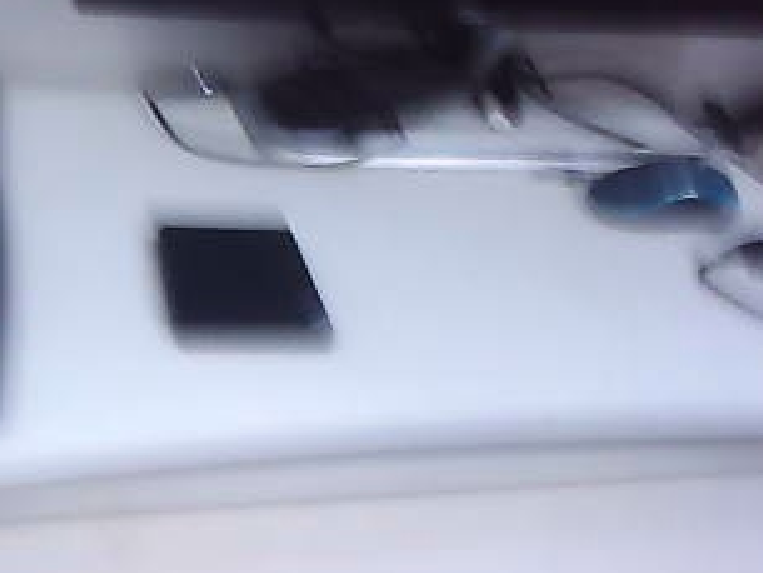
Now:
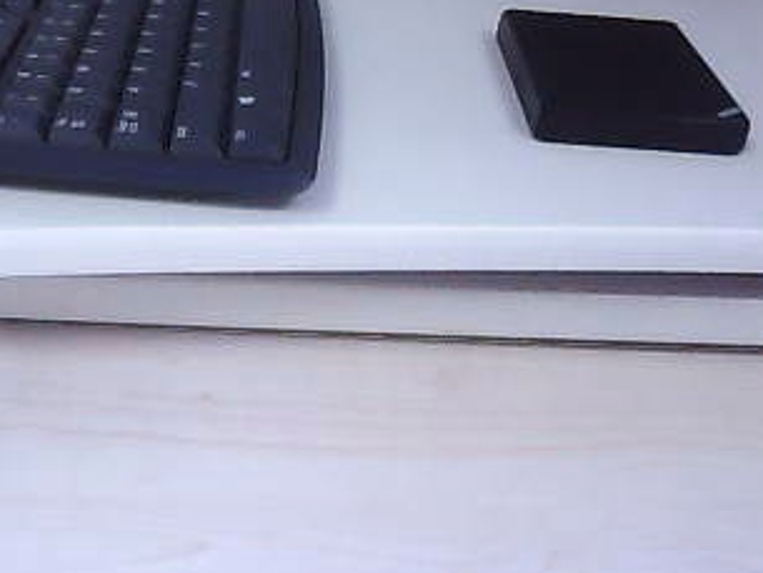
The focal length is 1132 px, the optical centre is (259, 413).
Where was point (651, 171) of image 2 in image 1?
[260, 373]
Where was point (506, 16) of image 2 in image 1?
[157, 230]
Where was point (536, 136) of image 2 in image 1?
[177, 339]
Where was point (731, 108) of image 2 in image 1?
[318, 317]
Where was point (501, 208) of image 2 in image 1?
[143, 420]
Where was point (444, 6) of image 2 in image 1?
[113, 212]
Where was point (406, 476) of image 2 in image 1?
out of view
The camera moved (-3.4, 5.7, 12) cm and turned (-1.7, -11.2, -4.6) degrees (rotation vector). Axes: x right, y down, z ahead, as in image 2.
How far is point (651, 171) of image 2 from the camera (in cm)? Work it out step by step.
Match in image 1: (260, 373)
Lens distortion: small
Corrected for the turn = (260, 373) rotated by (1.7, 11.2, 4.6) degrees = (489, 347)
Shift in y = 347 - 171 = 176 px
Pixels from centre = 347 - 413 = -66 px
Depth = (focal length * move down - pixels from centre * move ahead) / shift = (1132 * 5.7 - (-66) * 12) / 176 = (6452.4 - (-792)) / 176 = 7244.4 / 176 = 41.2 cm
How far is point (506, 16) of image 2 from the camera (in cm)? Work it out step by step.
Match in image 1: (157, 230)
Lens distortion: small
Corrected for the turn = (157, 230) rotated by (1.7, 11.2, 4.6) degrees = (395, 196)
Shift in y = 196 - 16 = 180 px
Pixels from centre = 196 - 413 = -217 px
Depth = (focal length * move down - pixels from centre * move ahead) / shift = (1132 * 5.7 - (-217) * 12) / 180 = (6452.4 - (-2604)) / 180 = 9056.4 / 180 = 50.3 cm
